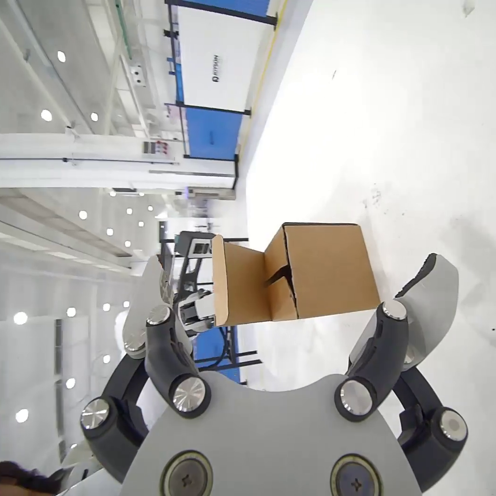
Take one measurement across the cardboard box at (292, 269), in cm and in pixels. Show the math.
Real size ≈ 8.1 cm
Edges: (288, 223), (298, 318)
Size in pixels = sqrt((298 - 288)^2 + (318 - 223)^2) = 96 px
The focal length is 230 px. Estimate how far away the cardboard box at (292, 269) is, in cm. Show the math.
Depth = focal length * real size / size in pixels = 230 * 8.1 / 96 = 19.4 cm
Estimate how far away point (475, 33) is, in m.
0.112
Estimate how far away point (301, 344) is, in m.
0.388
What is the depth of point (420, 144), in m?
0.156
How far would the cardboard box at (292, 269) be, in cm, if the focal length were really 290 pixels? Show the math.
Depth = focal length * real size / size in pixels = 290 * 8.1 / 96 = 24.5 cm
